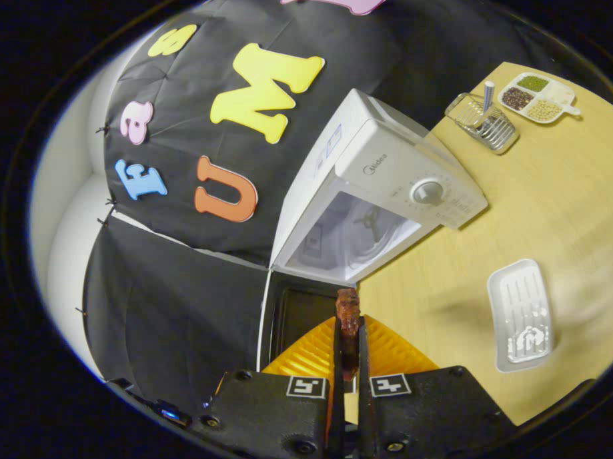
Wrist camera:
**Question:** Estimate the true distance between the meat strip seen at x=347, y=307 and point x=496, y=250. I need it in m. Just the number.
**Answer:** 0.274

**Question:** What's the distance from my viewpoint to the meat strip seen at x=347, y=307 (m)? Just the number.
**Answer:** 0.131

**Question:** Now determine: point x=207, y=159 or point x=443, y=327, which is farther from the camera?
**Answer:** point x=207, y=159

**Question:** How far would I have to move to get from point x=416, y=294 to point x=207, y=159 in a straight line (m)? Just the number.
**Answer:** 0.852

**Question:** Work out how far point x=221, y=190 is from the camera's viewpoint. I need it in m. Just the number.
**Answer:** 0.851

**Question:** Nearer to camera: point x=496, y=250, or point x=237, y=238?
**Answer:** point x=496, y=250

